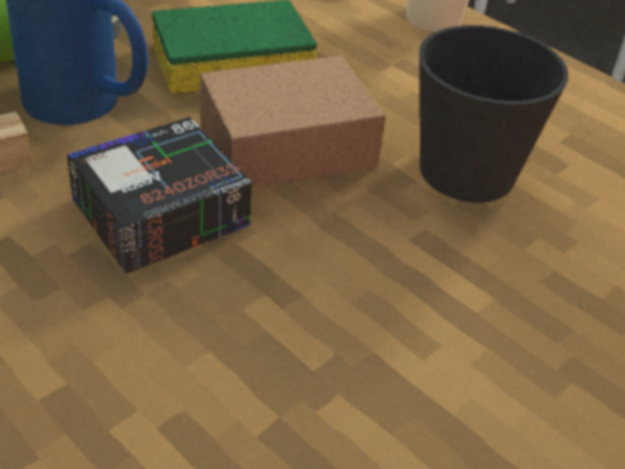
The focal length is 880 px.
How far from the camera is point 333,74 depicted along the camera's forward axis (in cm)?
58.7

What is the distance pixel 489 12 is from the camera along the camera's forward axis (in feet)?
8.353

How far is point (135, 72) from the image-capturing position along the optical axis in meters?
0.558

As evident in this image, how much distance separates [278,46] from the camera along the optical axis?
629mm

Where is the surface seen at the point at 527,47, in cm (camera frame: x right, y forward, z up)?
(13.7, 55.7, 11.9)

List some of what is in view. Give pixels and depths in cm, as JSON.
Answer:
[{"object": "sponge", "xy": [228, 40], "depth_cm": 63.0}, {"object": "box", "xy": [159, 192], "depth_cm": 49.3}, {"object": "cup", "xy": [479, 129], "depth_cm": 51.4}]

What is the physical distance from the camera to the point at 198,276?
19.55 inches

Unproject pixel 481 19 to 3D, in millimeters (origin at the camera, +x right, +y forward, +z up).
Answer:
(145, 747, 184)

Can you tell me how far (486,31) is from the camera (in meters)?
0.562

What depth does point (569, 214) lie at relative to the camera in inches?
22.11

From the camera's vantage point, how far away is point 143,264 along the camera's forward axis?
49.5 centimetres
